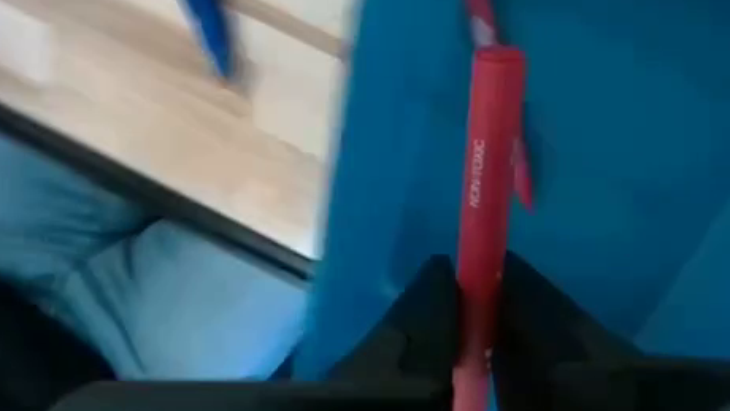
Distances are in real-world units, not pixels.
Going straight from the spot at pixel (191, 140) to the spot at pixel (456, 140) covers 4.9 inches.
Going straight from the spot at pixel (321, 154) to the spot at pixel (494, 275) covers 5.8 inches.
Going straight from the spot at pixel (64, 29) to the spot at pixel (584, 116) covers 8.6 inches.
